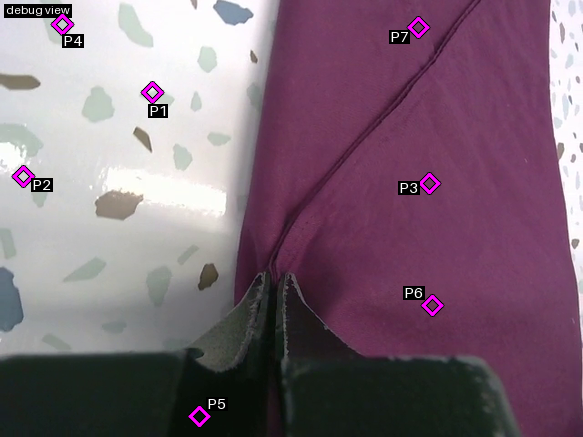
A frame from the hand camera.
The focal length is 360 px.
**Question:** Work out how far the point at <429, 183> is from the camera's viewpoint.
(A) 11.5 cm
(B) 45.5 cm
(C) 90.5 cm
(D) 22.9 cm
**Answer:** (D) 22.9 cm

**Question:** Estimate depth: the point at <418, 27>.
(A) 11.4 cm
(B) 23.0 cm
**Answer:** (B) 23.0 cm

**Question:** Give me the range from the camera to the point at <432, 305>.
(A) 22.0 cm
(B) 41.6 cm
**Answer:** (A) 22.0 cm

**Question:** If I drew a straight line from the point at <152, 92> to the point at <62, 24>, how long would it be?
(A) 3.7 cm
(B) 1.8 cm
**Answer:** (A) 3.7 cm

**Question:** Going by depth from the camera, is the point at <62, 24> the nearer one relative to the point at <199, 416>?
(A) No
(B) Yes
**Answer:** (A) No

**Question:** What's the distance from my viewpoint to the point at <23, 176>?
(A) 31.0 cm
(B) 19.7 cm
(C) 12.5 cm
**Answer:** (C) 12.5 cm

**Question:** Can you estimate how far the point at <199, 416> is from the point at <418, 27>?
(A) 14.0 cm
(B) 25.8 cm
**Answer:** (B) 25.8 cm

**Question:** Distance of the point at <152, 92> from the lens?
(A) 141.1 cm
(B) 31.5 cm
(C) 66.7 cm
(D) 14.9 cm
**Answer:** (D) 14.9 cm

